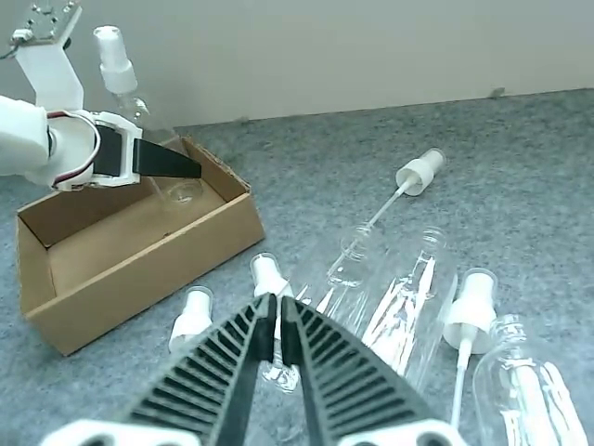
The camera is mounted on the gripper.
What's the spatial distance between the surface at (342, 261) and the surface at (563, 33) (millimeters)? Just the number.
271

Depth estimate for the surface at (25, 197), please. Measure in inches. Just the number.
18.1

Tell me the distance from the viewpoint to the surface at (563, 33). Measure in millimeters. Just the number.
344

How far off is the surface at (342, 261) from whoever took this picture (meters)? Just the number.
0.273

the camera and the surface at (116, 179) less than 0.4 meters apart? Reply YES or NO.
YES

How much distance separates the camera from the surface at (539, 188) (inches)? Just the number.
11.2

